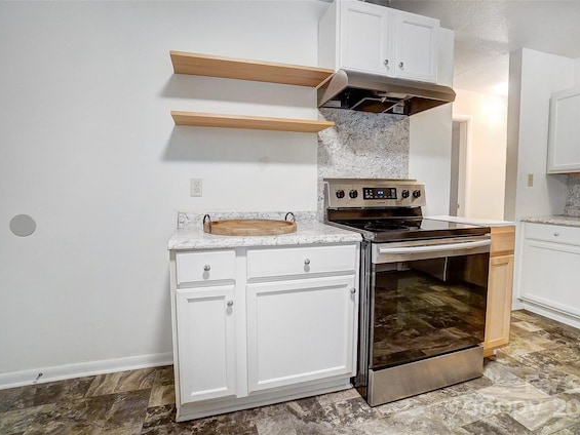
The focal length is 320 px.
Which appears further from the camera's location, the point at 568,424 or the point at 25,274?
the point at 25,274

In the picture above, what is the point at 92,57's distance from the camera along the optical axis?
71.4 inches

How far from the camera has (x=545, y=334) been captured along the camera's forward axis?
91.8 inches

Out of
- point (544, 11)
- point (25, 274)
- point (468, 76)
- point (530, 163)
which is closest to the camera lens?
point (25, 274)

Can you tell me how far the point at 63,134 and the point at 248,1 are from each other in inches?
52.6

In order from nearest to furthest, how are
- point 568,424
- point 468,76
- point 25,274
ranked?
point 568,424 → point 25,274 → point 468,76

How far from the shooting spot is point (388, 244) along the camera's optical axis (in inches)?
59.4

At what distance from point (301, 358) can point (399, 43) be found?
1.89 m

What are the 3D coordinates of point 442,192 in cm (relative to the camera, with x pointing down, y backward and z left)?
(-20, -242, -119)

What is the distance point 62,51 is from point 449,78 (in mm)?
2422

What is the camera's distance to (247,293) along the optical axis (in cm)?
147

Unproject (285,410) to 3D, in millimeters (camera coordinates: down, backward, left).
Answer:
(959, -1575, 17)

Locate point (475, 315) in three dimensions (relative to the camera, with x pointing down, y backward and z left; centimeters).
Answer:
(56, -176, -106)

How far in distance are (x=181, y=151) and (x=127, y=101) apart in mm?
395

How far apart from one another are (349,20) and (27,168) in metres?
1.98

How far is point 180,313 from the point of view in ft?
4.61

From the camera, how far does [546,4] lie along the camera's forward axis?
2.10m

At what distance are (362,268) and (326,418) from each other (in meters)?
0.73

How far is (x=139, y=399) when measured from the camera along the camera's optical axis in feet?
5.49

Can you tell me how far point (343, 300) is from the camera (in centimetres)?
160

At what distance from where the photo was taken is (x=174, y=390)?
1.75 metres

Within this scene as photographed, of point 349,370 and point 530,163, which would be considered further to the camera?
point 530,163

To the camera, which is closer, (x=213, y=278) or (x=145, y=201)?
(x=213, y=278)
